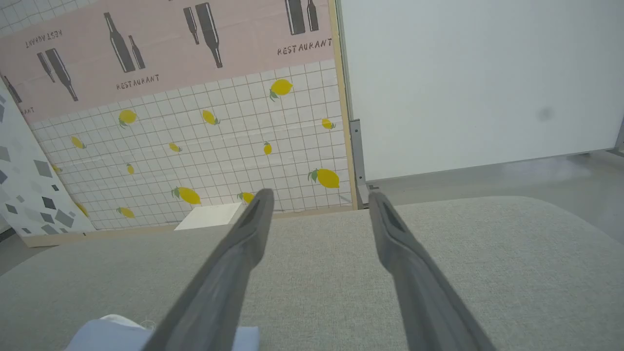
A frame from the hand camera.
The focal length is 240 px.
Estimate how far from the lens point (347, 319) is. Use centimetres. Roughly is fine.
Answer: Around 24 centimetres
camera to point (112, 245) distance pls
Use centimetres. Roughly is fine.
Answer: Around 47 centimetres
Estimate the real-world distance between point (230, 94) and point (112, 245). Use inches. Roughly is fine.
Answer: Around 22 inches
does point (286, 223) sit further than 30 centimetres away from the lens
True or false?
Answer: True
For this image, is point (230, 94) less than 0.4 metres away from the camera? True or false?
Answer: False
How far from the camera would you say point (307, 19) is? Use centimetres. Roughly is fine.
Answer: Around 72 centimetres
